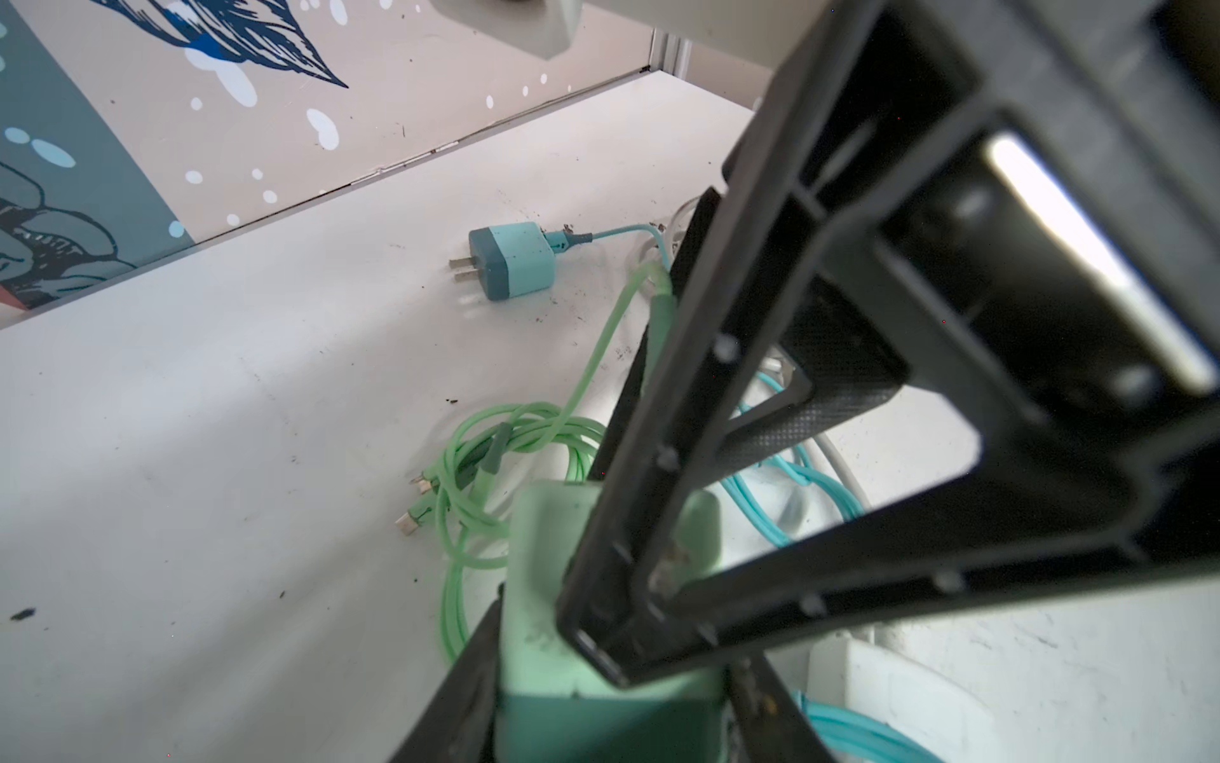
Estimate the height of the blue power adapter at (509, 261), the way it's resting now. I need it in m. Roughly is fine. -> about 0.03 metres
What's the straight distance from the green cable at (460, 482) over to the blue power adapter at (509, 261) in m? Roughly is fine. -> about 0.13 metres
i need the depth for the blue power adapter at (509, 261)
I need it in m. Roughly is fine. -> about 0.26 metres
